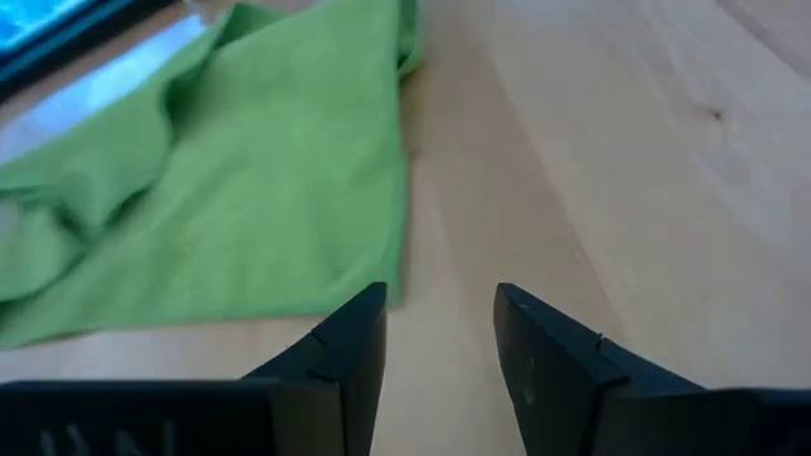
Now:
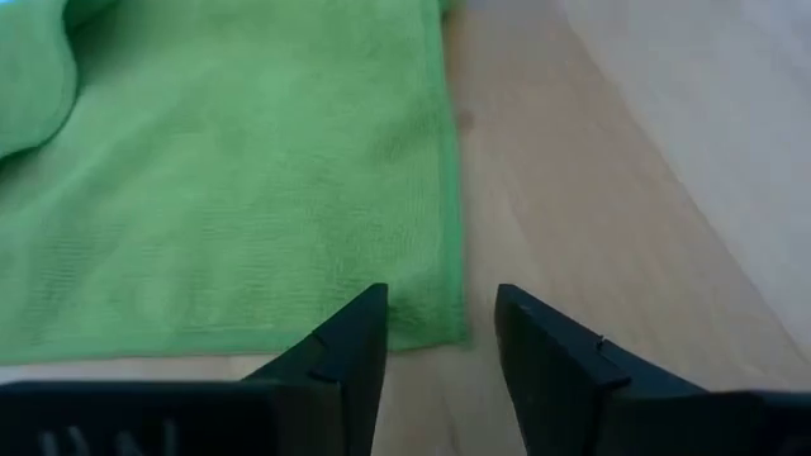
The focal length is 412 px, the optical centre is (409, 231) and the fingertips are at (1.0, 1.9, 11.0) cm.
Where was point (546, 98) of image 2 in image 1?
[474, 135]
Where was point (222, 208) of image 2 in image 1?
[258, 223]
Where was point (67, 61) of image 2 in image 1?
[167, 127]
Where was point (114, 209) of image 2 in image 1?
[193, 228]
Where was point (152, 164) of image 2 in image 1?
[217, 196]
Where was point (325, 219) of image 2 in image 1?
[320, 229]
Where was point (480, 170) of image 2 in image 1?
[422, 190]
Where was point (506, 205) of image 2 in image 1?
[436, 215]
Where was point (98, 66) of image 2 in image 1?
[187, 128]
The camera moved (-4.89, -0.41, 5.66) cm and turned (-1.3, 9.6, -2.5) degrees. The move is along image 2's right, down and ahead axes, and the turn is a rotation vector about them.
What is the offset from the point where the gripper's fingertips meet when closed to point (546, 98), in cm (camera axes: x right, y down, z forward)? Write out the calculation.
Match in image 1: (474, 135)
Lens distortion: small
With the camera's turn undone = (474, 135) rotated by (1.3, -9.6, 2.5) degrees = (409, 128)
Disparity in x = 409 - 546 = -137 px
Pixels from centre = 409 - 409 = 0 px
Depth = (focal length · move right - pixels from centre · move ahead) / disparity = (412 · (-4.89) - 0 · 5.66) / (-137) = (-2014.68 - 0) / (-137) = -2014.68 / (-137) = 14.7 cm
Right of the camera = (x - centre x) · depth / focal length = (546 - 409) · 14.7 / 412 = 4.9 cm
Down from the camera = (y - centre y) · depth / focal length = (98 - 231) · 14.7 / 412 = -4.7 cm
Offset = (right, down, depth) - fingertips = (4.9, -4.7, 14.7) - (1.0, 1.9, 11.0) = (3.9, -6.6, 3.7) cm
Between the fingers? no
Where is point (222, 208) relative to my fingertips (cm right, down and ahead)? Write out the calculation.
Match in image 1: (258, 223)
Lens distortion: small
With the camera's turn undone = (258, 223) rotated by (1.3, -9.6, 2.5) degrees = (174, 204)
Disparity in x = 174 - 222 = -48 px
Pixels from centre = 174 - 409 = -235 px
Depth = (focal length · move right - pixels from centre · move ahead) / disparity = (412 · (-4.89) - (-235) · 5.66) / (-48) = (-2014.68 - (-1330.1)) / (-48) = -684.58 / (-48) = 14.3 cm
Right of the camera = (x - centre x) · depth / focal length = (222 - 409) · 14.3 / 412 = -6.5 cm
Down from the camera = (y - centre y) · depth / focal length = (208 - 231) · 14.3 / 412 = -0.8 cm
Offset = (right, down, depth) - fingertips = (-6.5, -0.8, 14.3) - (1.0, 1.9, 11.0) = (-7.5, -2.7, 3.3) cm
Between the fingers? no
